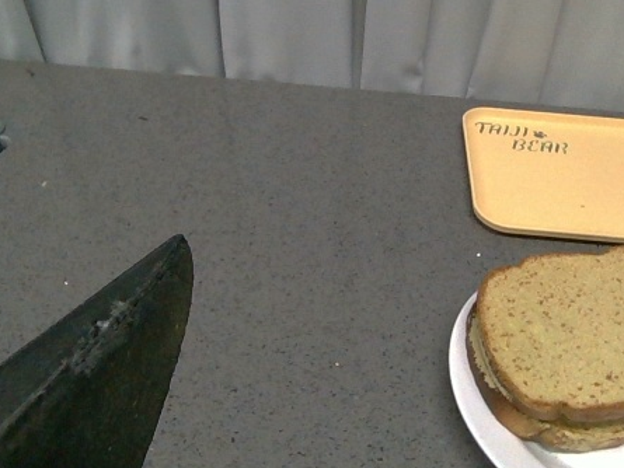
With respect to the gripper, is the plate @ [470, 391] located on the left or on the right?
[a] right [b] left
[a] right
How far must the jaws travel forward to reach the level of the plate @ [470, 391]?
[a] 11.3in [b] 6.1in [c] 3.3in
[b] 6.1in
